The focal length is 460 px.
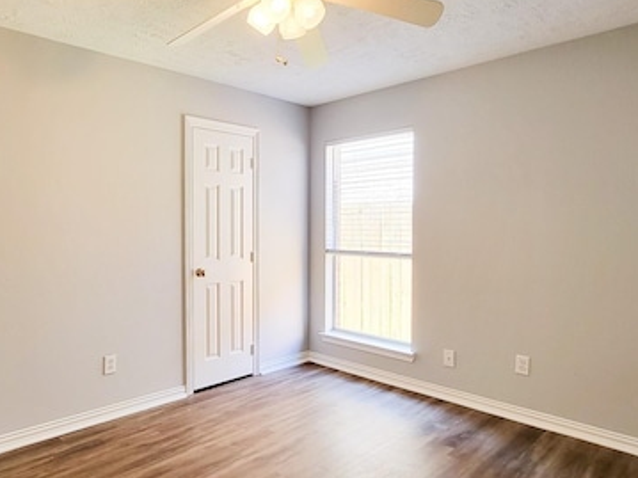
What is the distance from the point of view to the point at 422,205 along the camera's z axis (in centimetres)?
373

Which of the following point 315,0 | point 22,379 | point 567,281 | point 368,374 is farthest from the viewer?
point 368,374

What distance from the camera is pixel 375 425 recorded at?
3.07 meters

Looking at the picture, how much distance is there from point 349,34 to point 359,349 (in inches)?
101

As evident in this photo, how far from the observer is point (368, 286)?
165 inches

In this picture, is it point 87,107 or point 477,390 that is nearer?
point 87,107

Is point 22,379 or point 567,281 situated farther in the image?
point 567,281

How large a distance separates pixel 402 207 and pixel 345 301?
107cm

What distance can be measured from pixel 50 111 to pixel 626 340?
3.72 meters

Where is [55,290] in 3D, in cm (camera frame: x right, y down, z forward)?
(-167, 33, 269)

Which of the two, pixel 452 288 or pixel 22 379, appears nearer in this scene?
pixel 22 379

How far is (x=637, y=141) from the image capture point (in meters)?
2.87

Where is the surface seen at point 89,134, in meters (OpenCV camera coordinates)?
(-1.52, -0.69, 2.84)

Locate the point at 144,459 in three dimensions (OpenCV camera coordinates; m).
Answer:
(-1.00, 1.25, 2.48)

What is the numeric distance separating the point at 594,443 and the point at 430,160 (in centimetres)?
210

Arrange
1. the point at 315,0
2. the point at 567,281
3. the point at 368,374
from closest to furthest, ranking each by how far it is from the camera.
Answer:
the point at 315,0, the point at 567,281, the point at 368,374

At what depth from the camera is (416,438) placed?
293 cm

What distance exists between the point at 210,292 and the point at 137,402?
971 mm

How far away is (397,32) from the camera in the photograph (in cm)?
275

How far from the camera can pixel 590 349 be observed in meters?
3.03

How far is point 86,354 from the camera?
284 centimetres

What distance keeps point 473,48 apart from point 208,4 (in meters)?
1.75

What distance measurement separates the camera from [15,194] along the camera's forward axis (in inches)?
98.5
